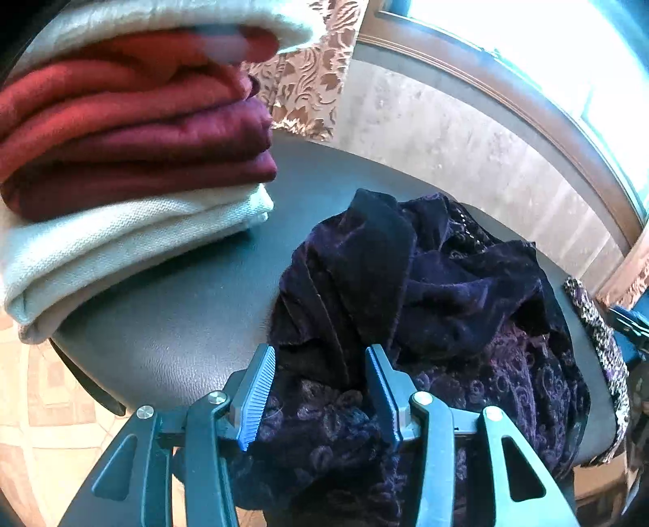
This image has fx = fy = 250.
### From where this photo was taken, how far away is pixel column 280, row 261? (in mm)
That's 235 mm.

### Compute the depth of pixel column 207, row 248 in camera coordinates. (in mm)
Depth: 224 mm.

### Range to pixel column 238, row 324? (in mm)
Maybe 178 mm.

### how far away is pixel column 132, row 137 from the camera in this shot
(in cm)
Roughly 10 cm from the viewpoint.

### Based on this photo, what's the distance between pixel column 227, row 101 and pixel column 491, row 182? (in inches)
Looks like 32 in.

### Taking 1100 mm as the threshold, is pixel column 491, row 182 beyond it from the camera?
no

